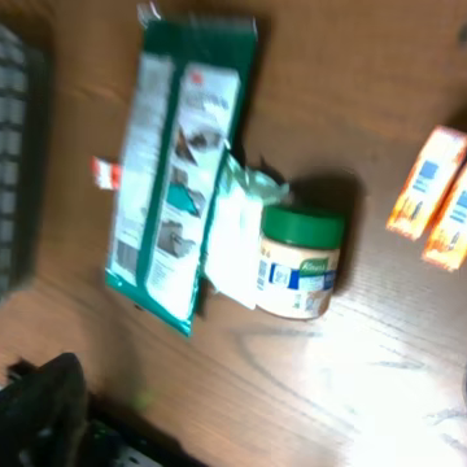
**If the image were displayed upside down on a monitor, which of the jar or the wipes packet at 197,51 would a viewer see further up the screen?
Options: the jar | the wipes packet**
the jar

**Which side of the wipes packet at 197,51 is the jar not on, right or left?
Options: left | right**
left

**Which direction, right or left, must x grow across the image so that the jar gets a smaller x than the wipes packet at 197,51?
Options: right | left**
left

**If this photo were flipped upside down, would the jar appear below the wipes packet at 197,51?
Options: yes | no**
no

